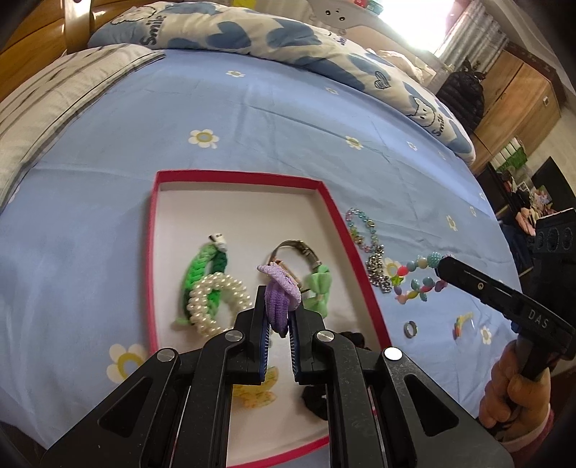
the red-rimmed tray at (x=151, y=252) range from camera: 17.9 cm.
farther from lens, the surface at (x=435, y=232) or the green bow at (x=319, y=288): The surface at (x=435, y=232).
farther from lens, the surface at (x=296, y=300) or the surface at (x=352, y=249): The surface at (x=352, y=249).
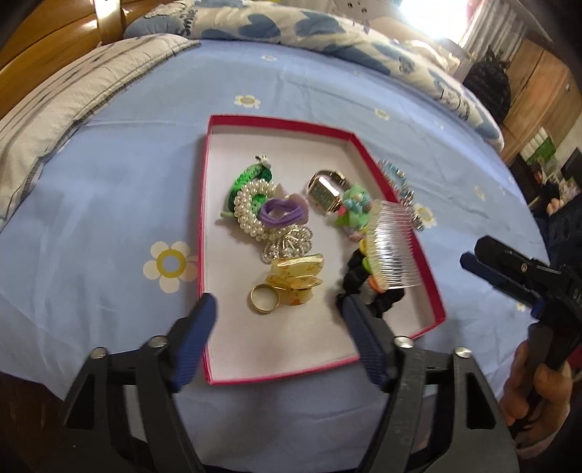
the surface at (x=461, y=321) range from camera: 19.7 cm.
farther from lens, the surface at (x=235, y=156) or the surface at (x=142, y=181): The surface at (x=235, y=156).
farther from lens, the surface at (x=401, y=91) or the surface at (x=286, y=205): The surface at (x=401, y=91).
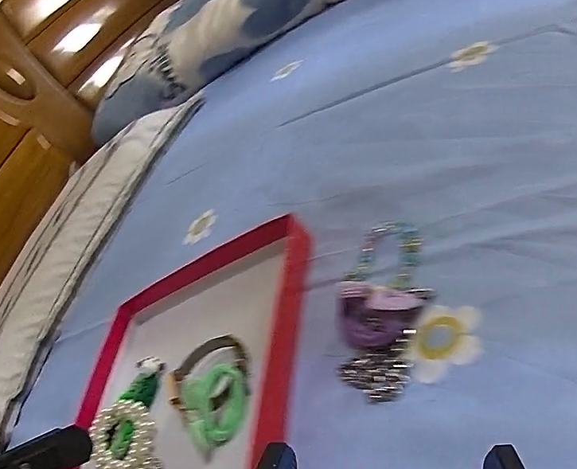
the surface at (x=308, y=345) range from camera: 29.2 cm.
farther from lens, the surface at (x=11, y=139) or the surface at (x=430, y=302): The surface at (x=11, y=139).
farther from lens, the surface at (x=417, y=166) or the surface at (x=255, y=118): The surface at (x=255, y=118).
